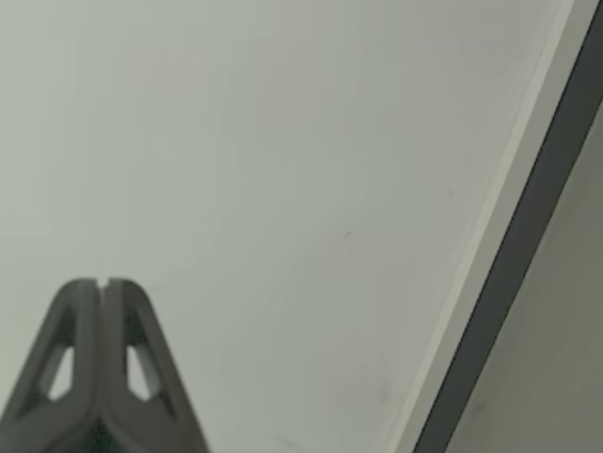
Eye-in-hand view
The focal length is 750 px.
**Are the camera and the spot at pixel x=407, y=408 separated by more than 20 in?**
Yes

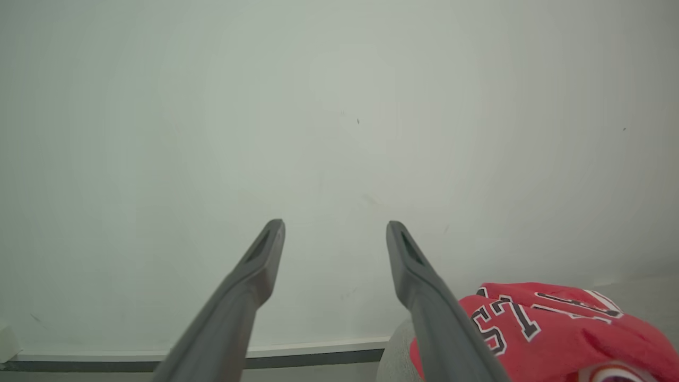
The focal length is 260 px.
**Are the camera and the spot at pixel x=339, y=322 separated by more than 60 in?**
No

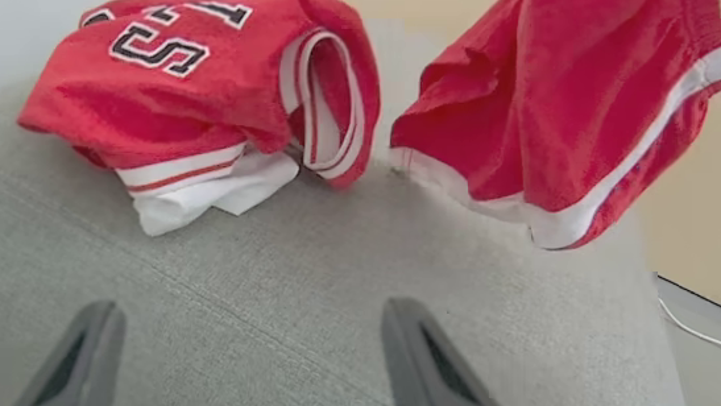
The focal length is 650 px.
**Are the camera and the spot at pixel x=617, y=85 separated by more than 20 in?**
No

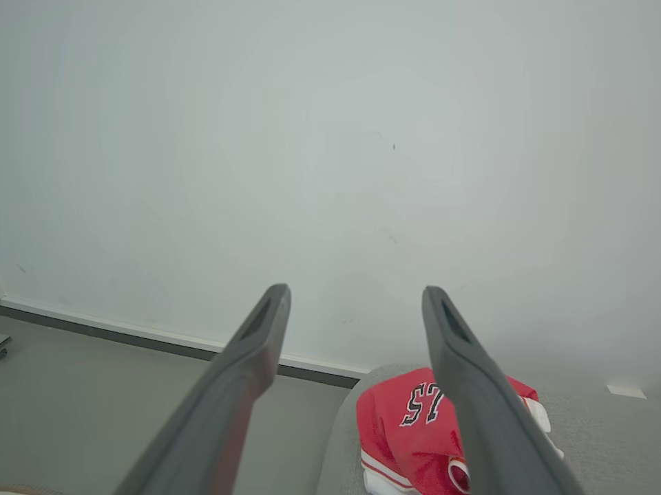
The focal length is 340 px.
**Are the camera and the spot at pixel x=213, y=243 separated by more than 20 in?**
Yes

